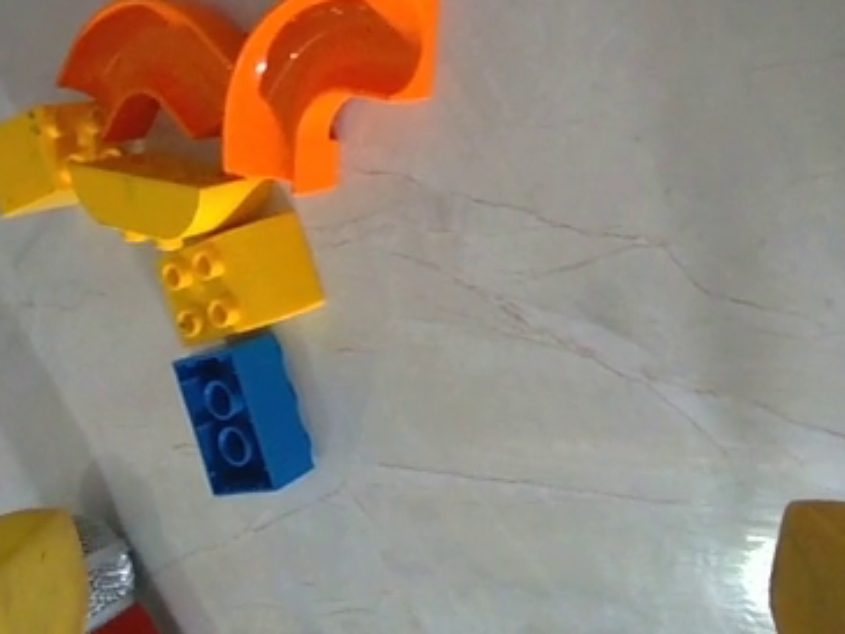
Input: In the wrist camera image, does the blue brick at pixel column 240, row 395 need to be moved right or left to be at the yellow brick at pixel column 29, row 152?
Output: Left.
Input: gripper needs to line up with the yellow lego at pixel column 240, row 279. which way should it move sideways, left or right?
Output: Left.
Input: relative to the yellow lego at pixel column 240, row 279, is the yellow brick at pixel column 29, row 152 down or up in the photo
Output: Up.
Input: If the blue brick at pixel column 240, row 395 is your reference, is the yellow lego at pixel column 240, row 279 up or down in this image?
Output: Up.
